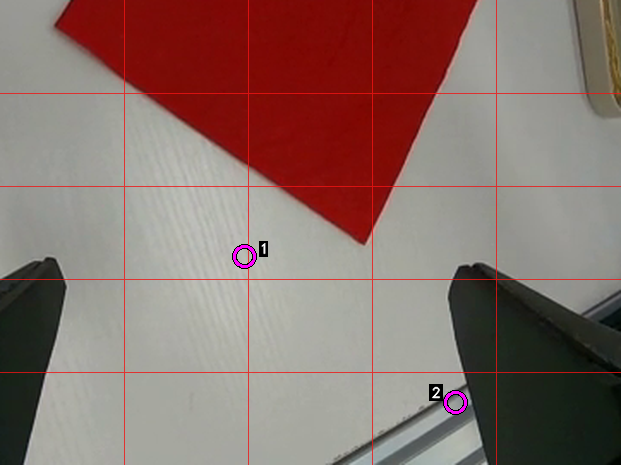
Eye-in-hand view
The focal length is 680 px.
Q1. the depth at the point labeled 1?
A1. 34.5cm

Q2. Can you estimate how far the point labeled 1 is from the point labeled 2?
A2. 17.5cm

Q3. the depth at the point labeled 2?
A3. 42.7cm

